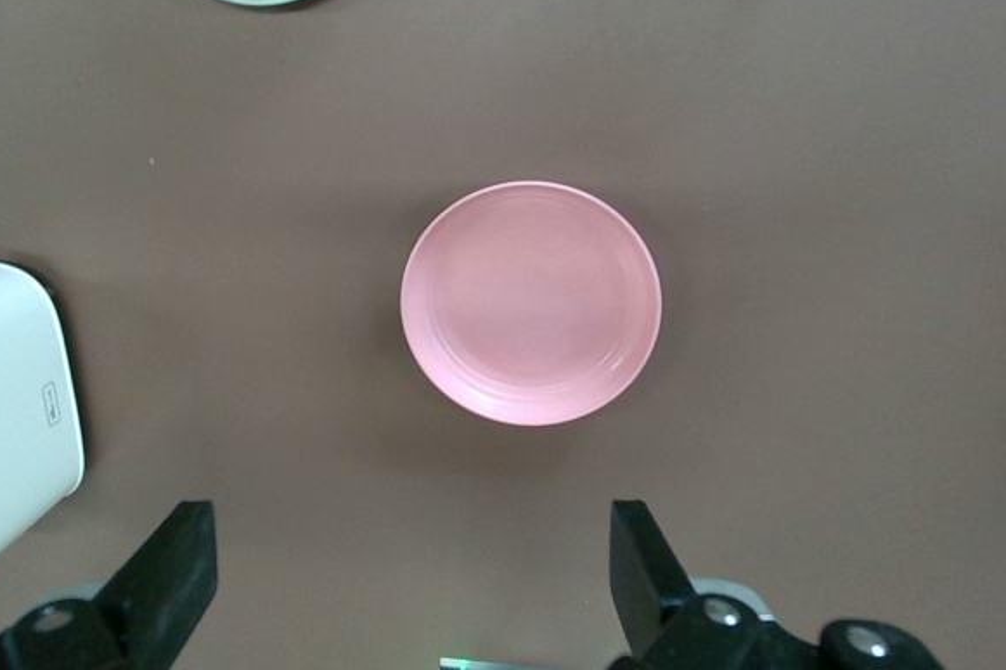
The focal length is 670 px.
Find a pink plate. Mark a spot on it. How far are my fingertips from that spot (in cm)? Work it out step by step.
Where the fingertips would meet: at (415, 515), depth ≈ 16.4 cm
Pink plate: at (530, 284), depth ≈ 53.3 cm
Forward = object depth - fingertip depth = 53.3 - 16.4 = 36.9 cm
Right of the fingertips ≈ 6.8 cm
Down from the fingertips ≈ -4.4 cm
Total distance = √(forward² + right² + down²) = √(36.9² + 6.8² + (-4.4)²) = 37.8 cm
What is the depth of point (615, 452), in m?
0.568
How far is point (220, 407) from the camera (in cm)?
60.3
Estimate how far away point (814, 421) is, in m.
0.537
